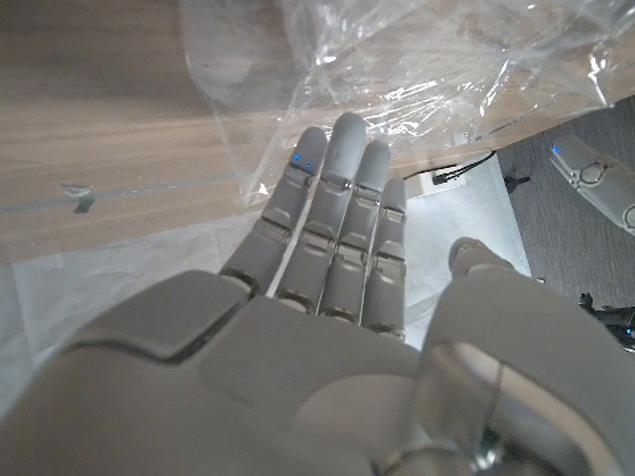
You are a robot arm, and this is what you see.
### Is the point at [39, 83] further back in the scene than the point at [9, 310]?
no

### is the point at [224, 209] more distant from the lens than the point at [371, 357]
yes

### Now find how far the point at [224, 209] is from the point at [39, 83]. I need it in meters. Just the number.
0.336

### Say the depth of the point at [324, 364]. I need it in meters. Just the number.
0.064

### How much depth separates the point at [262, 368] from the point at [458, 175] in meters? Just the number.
0.553

